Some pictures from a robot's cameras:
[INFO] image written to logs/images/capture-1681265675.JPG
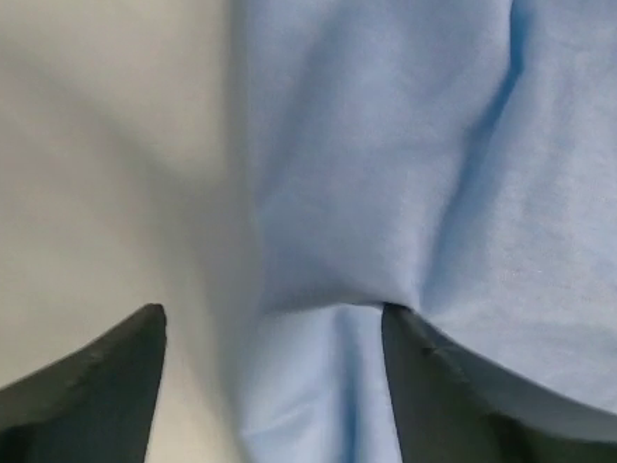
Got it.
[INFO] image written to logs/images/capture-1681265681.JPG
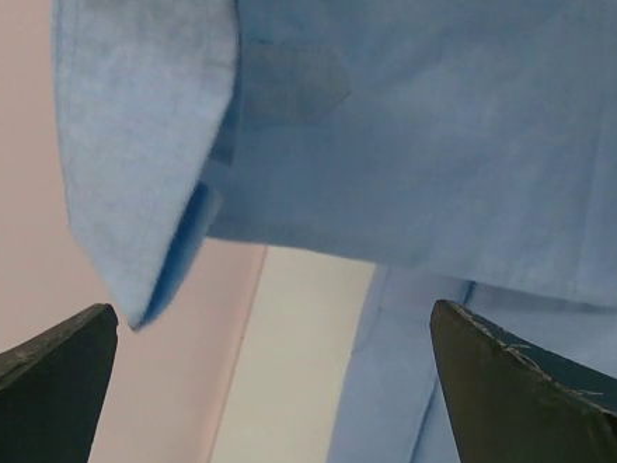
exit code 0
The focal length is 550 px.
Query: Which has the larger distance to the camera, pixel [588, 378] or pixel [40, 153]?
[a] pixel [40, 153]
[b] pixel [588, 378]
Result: [a] pixel [40, 153]
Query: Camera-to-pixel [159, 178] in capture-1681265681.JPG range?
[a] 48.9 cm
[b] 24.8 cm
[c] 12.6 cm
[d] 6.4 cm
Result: [c] 12.6 cm
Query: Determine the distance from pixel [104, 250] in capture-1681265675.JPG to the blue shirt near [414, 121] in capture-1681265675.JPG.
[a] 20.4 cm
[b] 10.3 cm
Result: [b] 10.3 cm
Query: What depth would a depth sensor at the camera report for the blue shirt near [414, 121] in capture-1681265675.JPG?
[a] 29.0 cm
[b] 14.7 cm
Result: [b] 14.7 cm
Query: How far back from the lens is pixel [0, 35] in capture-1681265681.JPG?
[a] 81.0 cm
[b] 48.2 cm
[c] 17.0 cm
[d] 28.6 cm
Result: [b] 48.2 cm
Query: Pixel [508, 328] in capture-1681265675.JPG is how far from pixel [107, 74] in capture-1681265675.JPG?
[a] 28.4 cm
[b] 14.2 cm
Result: [b] 14.2 cm
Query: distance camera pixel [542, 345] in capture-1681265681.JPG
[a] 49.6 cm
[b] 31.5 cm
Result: [b] 31.5 cm
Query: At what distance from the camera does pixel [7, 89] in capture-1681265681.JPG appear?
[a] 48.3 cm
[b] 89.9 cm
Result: [a] 48.3 cm
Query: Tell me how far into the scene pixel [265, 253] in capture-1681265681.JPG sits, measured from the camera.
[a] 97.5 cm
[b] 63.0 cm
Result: [b] 63.0 cm
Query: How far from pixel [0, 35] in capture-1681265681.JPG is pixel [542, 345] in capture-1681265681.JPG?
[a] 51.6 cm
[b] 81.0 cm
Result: [a] 51.6 cm
